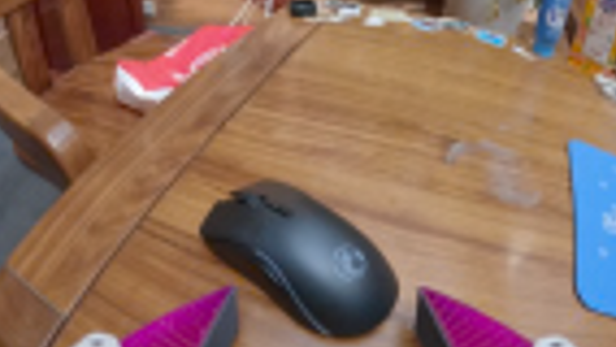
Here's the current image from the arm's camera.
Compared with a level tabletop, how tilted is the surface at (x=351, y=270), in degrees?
26°

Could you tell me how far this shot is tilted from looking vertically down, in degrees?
47°

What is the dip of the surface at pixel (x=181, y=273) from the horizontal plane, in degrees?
0°

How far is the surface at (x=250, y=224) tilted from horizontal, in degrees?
23°

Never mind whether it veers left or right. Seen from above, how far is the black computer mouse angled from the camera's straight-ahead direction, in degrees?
54°

